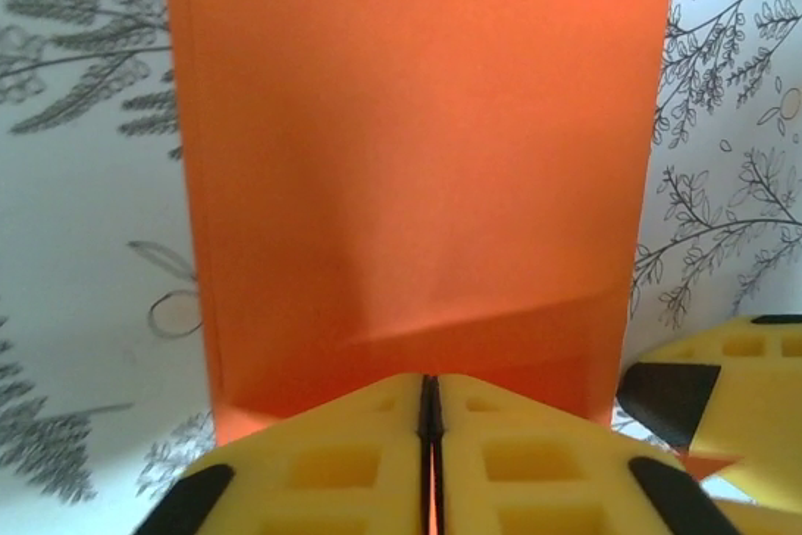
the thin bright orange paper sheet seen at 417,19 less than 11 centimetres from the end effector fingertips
Yes
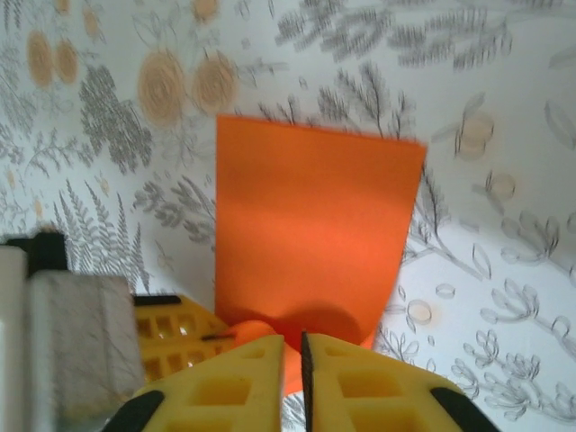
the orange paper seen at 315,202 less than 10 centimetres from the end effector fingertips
Yes
